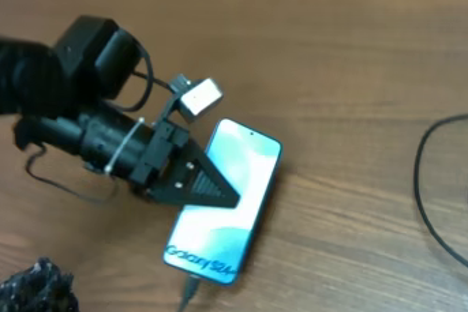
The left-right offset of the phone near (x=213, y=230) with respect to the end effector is 3.2 inches left.
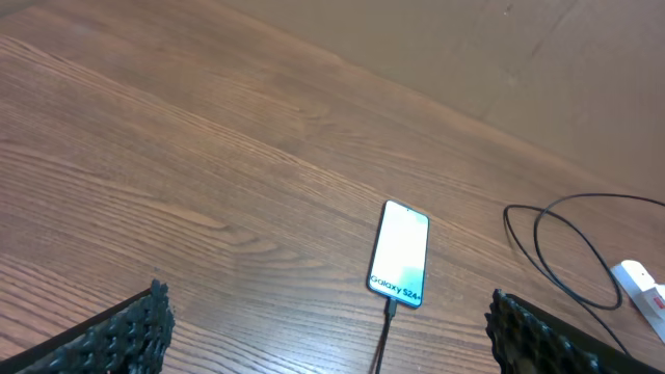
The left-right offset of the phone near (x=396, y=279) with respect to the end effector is 3.2 inches right.
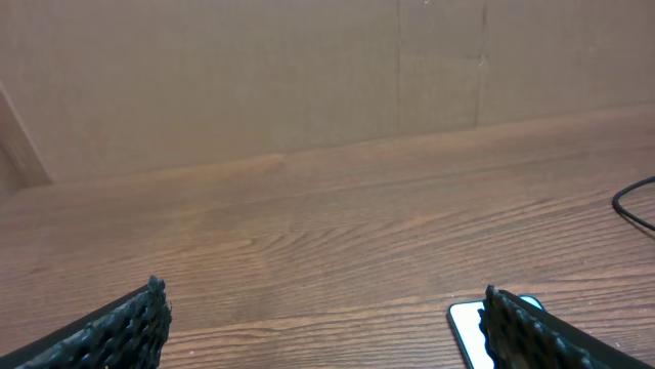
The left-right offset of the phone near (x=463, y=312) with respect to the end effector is 4.4 inches right.
